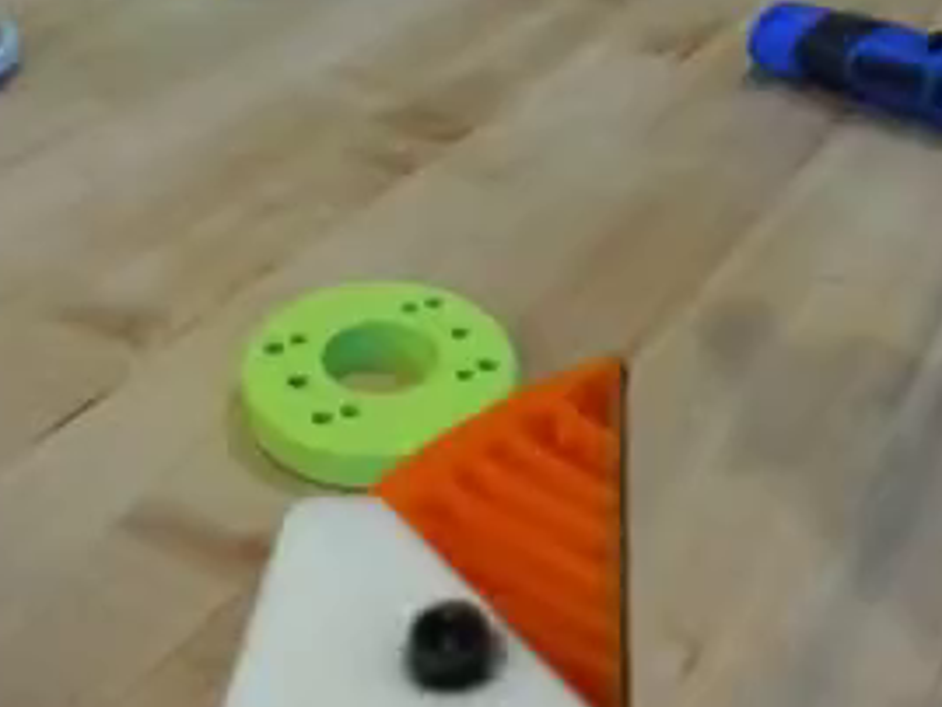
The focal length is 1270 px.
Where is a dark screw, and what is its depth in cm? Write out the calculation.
Pixel: (453, 656)
Edges: (407, 645), (499, 645)
Apparent span = 499 − 407 = 92 px
Physical span ≈ 1.0 cm
Distance = focal length × physical span / apparent span = 1270 × 1.0 / 92 = 13.8 cm
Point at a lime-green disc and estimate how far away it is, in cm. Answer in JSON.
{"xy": [376, 362], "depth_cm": 43.3}
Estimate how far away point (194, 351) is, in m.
0.437
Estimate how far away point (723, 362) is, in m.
0.460
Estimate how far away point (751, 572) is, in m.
0.381
